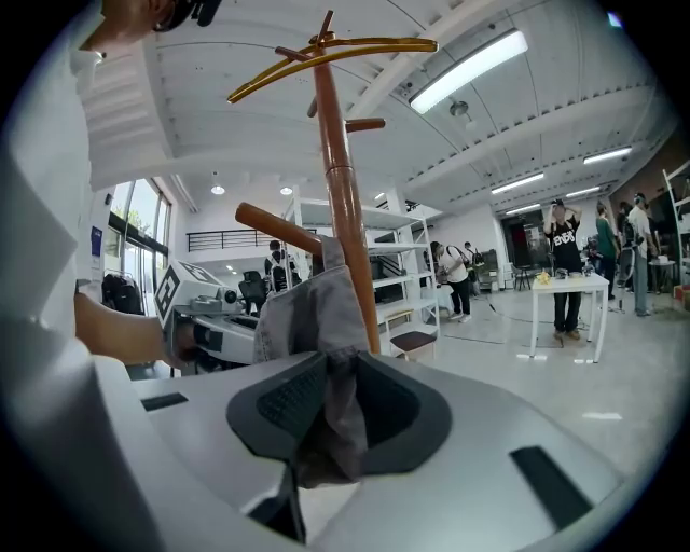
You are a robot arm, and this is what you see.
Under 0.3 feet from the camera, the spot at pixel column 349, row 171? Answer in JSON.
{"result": false}

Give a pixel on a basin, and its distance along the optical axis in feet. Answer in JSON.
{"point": null, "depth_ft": null}

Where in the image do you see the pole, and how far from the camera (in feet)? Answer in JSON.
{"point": [343, 184], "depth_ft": 0.5}

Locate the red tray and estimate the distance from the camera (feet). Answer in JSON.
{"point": null, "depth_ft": null}

